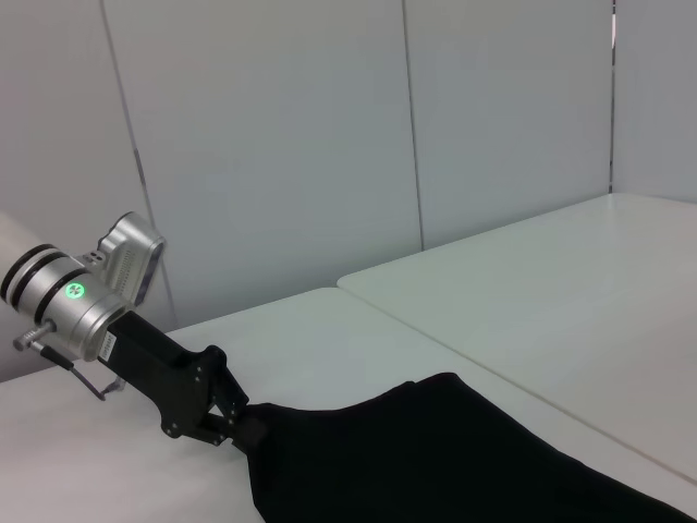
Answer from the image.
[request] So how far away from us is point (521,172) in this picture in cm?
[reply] Estimated at 110.3 cm.
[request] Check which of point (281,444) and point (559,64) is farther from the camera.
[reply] Point (559,64), I'd say.
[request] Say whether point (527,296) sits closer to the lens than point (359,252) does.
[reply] yes
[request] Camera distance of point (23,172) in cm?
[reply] It's 78.5 cm away.
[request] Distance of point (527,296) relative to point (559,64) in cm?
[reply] approx 45.3 cm
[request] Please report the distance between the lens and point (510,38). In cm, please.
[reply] Depth: 101.2 cm.
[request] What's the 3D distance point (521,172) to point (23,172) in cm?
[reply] I'd say 74.1 cm.
